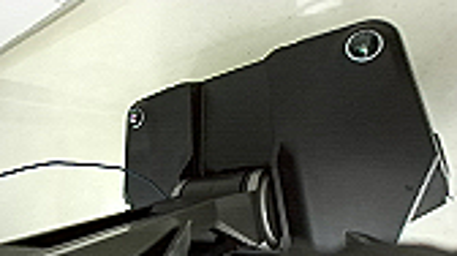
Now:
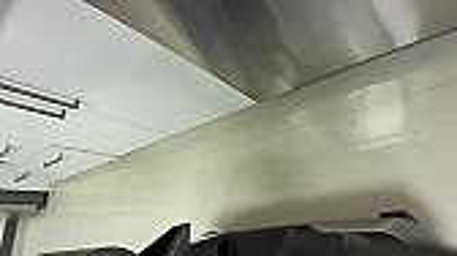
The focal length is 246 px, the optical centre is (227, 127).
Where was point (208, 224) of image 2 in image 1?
hidden
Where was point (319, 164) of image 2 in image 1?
[294, 24]
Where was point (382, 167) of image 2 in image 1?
[356, 19]
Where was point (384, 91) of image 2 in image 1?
out of view
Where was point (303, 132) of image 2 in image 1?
out of view
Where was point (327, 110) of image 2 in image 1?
out of view
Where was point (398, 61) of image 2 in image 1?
out of view
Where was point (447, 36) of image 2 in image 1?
out of view
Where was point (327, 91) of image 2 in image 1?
out of view
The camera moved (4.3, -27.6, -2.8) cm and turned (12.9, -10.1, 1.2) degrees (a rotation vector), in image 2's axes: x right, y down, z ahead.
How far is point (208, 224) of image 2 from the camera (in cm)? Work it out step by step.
In image 1: hidden, so can't triangulate
Depth ≈ 101.5 cm
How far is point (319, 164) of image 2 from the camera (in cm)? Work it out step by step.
In image 1: (294, 24)
Lens distortion: small
Corrected for the turn = (294, 24) rotated by (-12.9, 10.1, -1.2) degrees = (336, 78)
Disparity in y = 78 - 164 = -86 px
Pixels from centre = 78 - 127 = -49 px
Depth = (focal length · move down - pixels from centre · move ahead) / disparity = (246 · (-27.6) - (-49) · (-2.8)) / (-86) = (-6789.6 - 137.2) / (-86) = -6926.8 / (-86) = 80.5 cm
